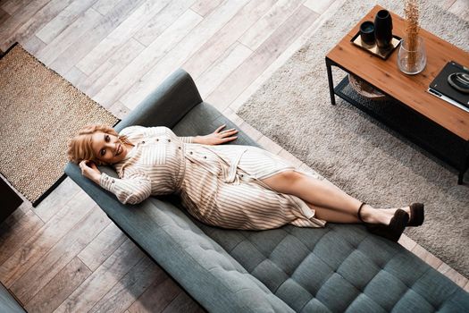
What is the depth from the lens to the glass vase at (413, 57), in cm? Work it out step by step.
Opposite edges: (418, 37), (418, 73)
True size parallel to the image plane ≈ 17.8 cm
Size in the image = 73 − 37 = 36 px
Focal length ≈ 530 px
Depth = focal length × true size / size in the image = 530 × 17.8 / 36 = 262.1 cm
